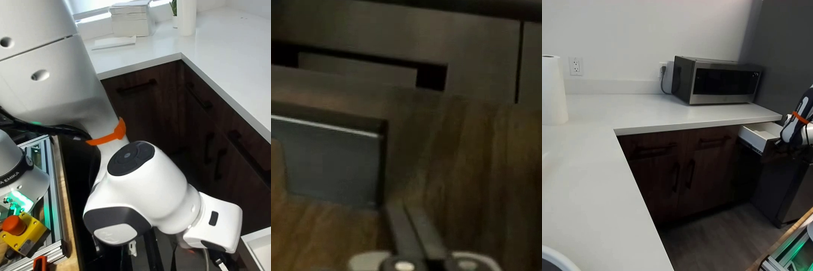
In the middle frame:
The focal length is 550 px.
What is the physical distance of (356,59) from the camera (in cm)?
66.9

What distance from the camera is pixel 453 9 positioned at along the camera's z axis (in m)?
0.91

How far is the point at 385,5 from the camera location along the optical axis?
0.82 metres

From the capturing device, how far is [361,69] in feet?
2.16

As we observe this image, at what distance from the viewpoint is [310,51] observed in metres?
0.69

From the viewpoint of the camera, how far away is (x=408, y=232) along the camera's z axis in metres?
0.15

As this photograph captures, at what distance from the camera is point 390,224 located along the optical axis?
15.6 cm

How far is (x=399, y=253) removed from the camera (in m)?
0.14

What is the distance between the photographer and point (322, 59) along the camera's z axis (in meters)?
0.67
